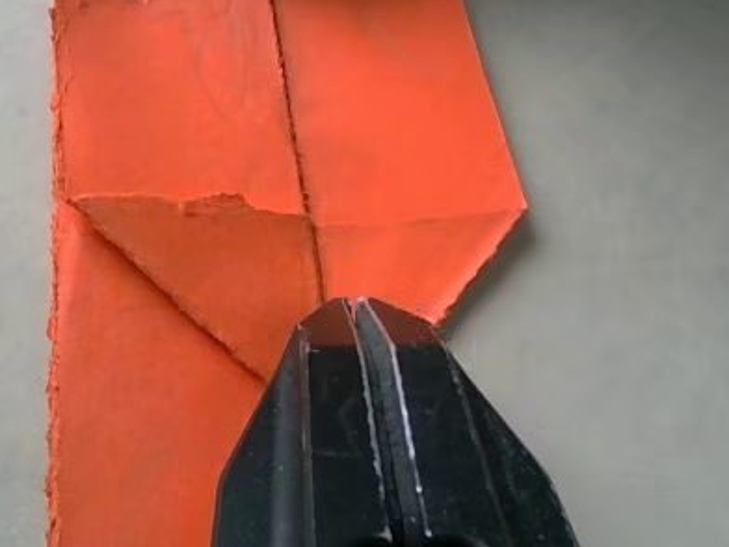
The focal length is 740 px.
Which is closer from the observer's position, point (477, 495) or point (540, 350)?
point (477, 495)

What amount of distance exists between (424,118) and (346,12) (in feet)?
0.084

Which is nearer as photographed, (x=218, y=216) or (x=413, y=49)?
(x=218, y=216)

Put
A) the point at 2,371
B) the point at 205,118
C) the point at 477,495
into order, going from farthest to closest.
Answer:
the point at 205,118 → the point at 2,371 → the point at 477,495

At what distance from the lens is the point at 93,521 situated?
3.33 inches

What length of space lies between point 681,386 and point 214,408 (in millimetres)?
68

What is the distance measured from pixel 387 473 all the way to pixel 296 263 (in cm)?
4.8

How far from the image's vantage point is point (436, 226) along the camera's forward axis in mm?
114

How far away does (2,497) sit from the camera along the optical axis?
3.30 inches

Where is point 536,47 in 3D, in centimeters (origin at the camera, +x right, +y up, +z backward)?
(3.1, 4.1, -13.6)

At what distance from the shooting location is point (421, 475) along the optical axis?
0.205ft

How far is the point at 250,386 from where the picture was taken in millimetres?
98

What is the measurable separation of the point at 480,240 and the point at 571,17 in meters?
0.055

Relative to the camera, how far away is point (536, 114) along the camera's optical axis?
12.9cm

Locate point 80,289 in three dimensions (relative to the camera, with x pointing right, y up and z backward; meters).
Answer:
(-0.039, -0.002, -0.097)

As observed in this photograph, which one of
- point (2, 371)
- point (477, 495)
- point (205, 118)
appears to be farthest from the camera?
point (205, 118)

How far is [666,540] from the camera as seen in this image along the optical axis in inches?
3.92

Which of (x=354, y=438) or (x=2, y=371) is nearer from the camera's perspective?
(x=354, y=438)

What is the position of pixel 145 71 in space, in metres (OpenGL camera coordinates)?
(-0.035, 0.033, -0.116)

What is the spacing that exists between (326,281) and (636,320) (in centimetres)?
4.8

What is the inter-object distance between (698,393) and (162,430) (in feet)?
0.252

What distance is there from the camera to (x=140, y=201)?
0.340 feet

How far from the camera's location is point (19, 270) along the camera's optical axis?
0.320 ft
